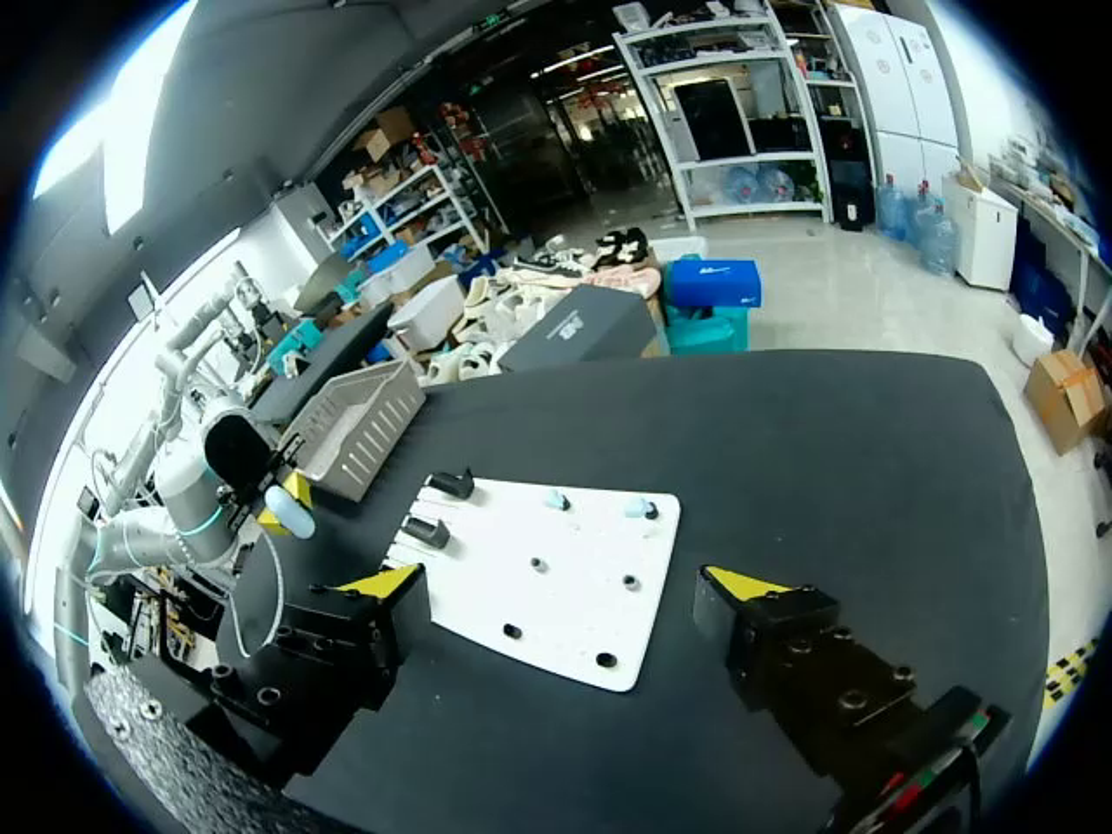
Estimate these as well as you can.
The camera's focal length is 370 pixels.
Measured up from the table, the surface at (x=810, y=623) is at 7 inches.
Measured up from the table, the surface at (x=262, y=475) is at 6 inches.
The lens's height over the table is 10 inches.
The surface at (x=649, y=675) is 0 inches above the table.
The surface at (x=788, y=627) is 7 inches above the table.
